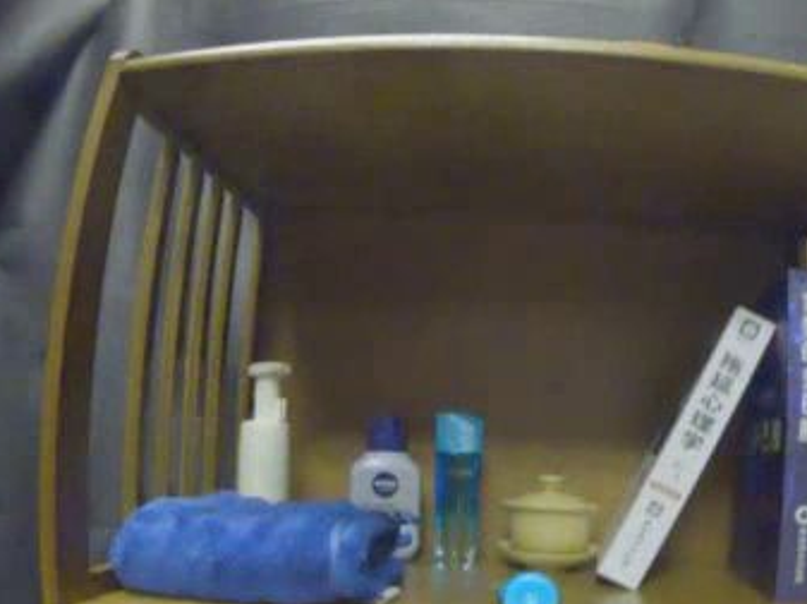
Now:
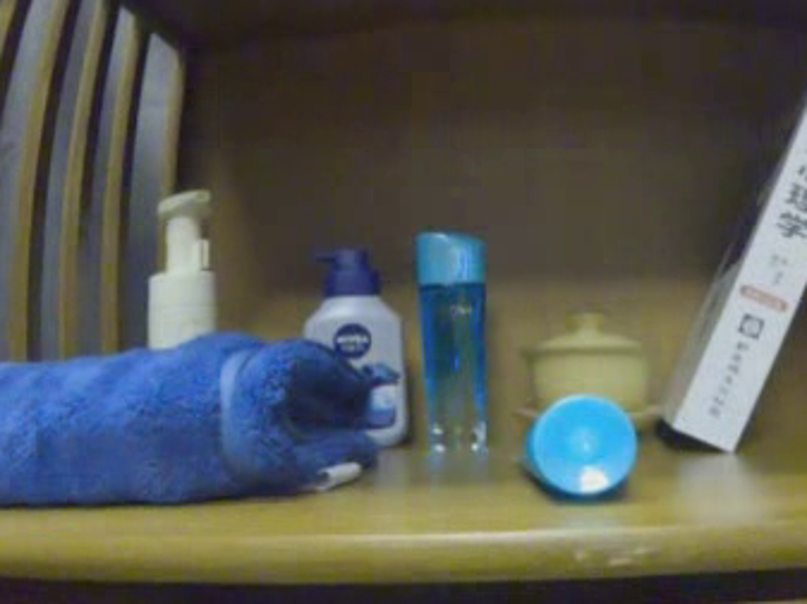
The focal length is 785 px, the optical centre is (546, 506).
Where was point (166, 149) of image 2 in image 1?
[249, 303]
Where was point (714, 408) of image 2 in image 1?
[626, 561]
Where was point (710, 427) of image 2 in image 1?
[622, 574]
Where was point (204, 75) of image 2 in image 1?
[276, 237]
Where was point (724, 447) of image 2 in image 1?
[630, 587]
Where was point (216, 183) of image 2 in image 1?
[284, 335]
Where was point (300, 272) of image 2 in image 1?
[346, 420]
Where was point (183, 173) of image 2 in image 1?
[259, 322]
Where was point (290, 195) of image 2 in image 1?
[338, 349]
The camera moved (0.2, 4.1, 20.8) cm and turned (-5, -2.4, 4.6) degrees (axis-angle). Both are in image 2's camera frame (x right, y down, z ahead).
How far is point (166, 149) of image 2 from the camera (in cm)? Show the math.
Same point in image 1: (249, 303)
Lens distortion: too large to triangulate
Depth ~ 46.2 cm
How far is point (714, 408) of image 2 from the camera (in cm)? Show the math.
Same point in image 1: (626, 561)
Lens distortion: too large to triangulate
Depth ~ 37.3 cm
